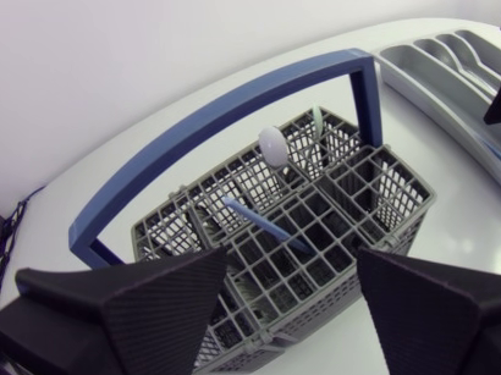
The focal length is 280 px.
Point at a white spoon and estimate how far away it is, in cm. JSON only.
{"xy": [273, 144], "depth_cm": 22.1}
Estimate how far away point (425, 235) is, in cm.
28.5
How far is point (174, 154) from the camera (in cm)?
12.0
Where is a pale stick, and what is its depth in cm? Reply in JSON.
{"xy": [317, 123], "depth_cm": 23.5}
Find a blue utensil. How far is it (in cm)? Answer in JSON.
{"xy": [266, 221], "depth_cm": 18.7}
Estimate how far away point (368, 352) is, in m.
0.225
